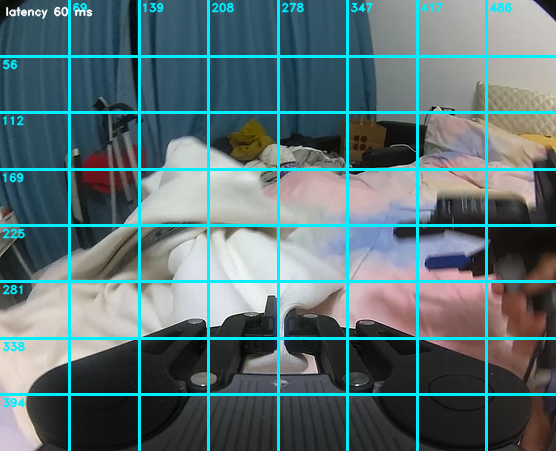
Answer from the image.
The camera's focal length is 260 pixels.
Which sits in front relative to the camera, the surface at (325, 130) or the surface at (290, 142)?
the surface at (290, 142)

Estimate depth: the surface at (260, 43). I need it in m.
1.36 metres

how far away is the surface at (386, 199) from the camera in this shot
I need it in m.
0.63 metres

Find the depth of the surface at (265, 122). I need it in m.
1.62 metres

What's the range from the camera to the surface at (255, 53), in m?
1.38 metres

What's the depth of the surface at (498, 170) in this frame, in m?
0.65 metres

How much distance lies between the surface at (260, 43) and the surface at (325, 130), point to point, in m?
0.80 metres

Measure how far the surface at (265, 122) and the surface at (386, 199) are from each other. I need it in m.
1.26 metres

